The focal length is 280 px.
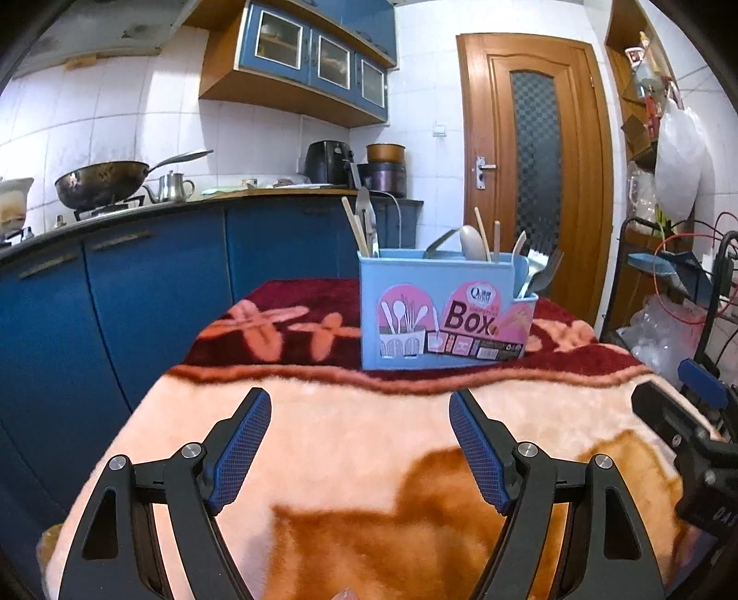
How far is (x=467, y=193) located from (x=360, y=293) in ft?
4.668

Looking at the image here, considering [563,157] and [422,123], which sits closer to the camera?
[563,157]

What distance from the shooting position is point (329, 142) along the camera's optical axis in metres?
1.170

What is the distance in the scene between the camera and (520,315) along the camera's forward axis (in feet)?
0.866

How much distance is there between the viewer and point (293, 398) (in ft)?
0.743

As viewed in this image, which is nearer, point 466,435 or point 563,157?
point 466,435

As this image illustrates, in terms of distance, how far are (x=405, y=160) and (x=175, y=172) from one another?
4.224ft

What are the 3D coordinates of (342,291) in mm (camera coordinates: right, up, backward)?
(-37, 42, -495)

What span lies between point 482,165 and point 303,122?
101.8 centimetres

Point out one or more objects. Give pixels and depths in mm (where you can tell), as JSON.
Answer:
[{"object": "wooden door", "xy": [535, 176], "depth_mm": 1149}, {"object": "wok", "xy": [102, 183]}, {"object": "light blue utensil box", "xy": [443, 314], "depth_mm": 254}, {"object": "blanket-covered table", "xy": [351, 429], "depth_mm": 194}]

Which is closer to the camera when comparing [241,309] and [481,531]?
[481,531]

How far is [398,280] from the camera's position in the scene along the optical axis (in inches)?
9.59

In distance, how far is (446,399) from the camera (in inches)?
8.72

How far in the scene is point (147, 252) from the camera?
49.1 centimetres

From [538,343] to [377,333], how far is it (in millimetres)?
235

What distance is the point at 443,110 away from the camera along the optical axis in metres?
1.307

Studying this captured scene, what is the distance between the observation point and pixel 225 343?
31.1 cm

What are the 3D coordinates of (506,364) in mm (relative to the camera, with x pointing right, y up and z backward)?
(151, -51, -271)
